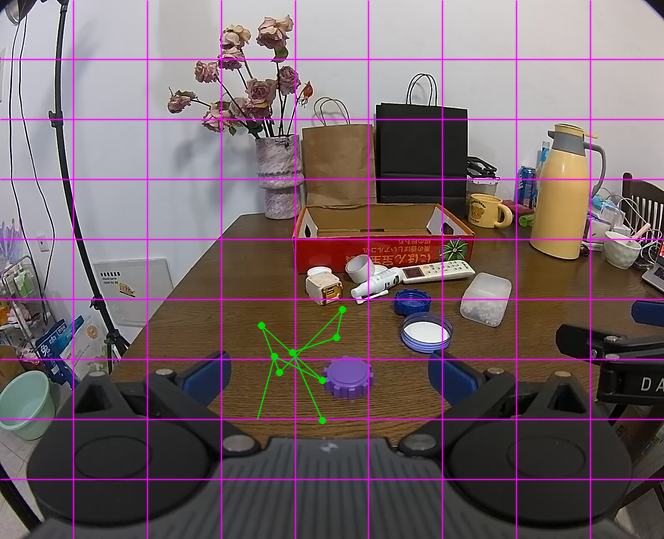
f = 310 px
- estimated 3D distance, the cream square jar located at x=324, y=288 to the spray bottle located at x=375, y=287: 8.1 centimeters
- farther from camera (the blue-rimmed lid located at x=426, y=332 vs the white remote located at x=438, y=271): the white remote
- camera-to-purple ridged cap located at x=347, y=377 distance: 30.5 centimeters
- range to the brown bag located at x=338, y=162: 83.7 centimeters
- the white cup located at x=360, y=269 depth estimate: 49.2 centimeters
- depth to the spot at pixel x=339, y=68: 76.0 centimeters
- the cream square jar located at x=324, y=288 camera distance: 44.6 centimeters
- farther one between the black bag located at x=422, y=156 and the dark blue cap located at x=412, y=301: the black bag
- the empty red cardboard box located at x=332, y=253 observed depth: 53.0 centimeters
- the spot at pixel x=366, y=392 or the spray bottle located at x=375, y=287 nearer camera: the spot at pixel x=366, y=392
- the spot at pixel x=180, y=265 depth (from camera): 107.3 centimeters
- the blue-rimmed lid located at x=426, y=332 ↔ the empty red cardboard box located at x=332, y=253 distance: 22.1 centimeters
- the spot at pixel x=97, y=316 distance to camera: 120.9 centimeters
